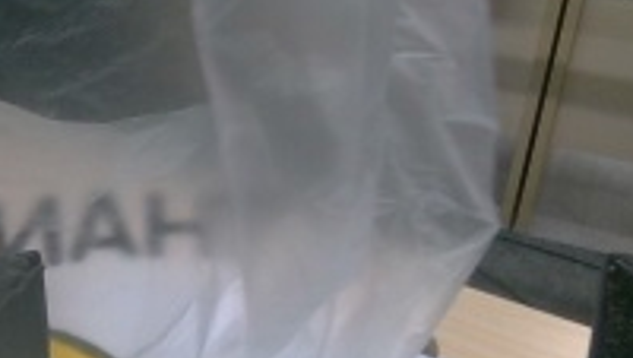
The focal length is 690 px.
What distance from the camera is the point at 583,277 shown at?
1566mm

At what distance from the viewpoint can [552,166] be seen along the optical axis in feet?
5.802

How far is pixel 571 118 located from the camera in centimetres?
152.0

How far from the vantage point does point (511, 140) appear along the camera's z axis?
1598 mm

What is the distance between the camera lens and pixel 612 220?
5.614 ft

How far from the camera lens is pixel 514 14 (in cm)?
146.5

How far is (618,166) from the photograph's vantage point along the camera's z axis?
5.905ft

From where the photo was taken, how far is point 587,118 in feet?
4.940
